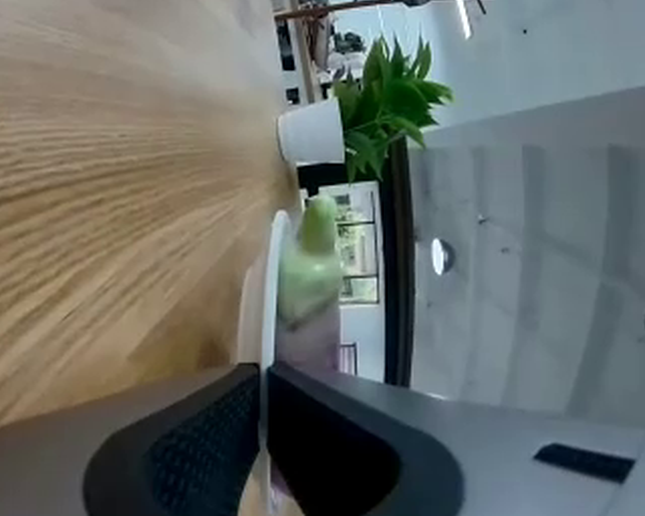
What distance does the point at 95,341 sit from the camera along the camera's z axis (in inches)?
3.25

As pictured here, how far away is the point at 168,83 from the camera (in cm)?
13.1

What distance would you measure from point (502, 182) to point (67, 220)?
5.244m

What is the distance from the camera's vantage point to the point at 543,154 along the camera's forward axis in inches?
134.74

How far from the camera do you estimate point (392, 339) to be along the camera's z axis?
867 mm

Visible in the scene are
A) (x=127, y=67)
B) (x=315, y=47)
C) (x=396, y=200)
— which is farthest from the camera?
(x=315, y=47)

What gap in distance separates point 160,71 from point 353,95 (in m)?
0.324

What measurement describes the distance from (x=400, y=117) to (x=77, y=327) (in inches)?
16.62

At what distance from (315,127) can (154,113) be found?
0.314 m

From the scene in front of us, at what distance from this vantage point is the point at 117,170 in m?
0.096

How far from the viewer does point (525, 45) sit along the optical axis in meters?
3.194

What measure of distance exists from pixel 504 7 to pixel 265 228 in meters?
5.224

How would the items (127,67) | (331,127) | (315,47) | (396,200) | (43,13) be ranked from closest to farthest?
(43,13), (127,67), (331,127), (396,200), (315,47)

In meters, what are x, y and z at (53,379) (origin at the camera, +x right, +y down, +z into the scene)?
(-0.074, 0.038, 0.064)

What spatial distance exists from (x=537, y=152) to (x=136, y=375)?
466.6 centimetres

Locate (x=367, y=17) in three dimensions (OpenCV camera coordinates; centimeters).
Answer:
(91.9, -395.1, 421.4)

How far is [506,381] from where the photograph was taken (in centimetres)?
472.7

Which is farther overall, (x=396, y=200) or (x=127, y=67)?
(x=396, y=200)

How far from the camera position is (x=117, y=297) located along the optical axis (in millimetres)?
95

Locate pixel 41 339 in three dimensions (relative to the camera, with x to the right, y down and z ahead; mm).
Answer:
(-75, 25, 61)

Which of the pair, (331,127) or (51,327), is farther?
(331,127)

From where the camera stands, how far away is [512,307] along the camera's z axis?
4.546m
